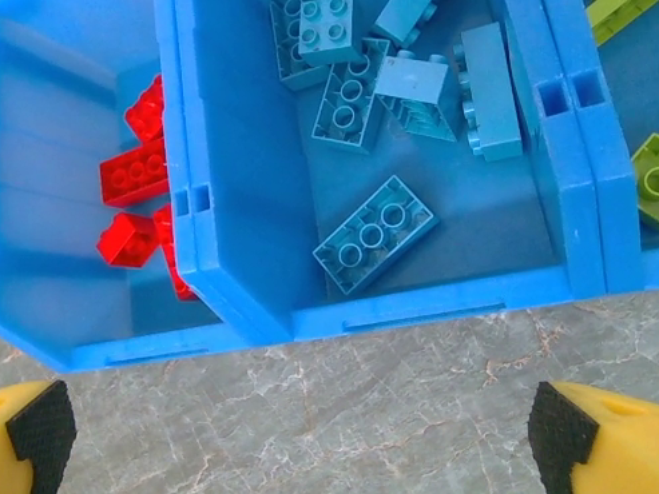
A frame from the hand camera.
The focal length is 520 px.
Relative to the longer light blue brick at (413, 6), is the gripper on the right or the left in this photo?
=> left
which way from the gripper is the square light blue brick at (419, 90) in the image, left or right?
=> right
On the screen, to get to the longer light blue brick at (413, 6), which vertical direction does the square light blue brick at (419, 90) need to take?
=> up
